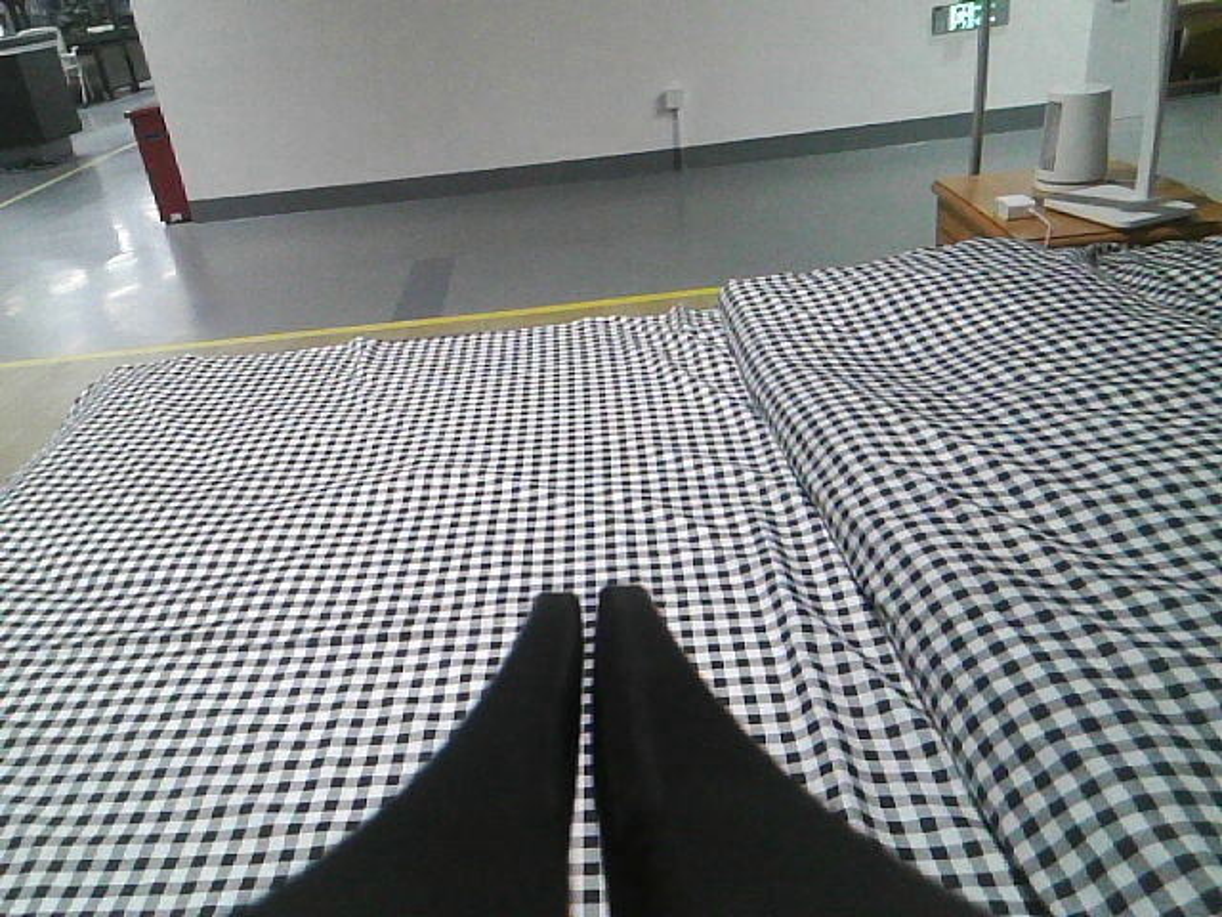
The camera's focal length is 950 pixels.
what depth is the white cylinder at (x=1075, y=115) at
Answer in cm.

About 177.7 cm from the camera.

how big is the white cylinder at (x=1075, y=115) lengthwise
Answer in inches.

My estimate is 6.9 in.

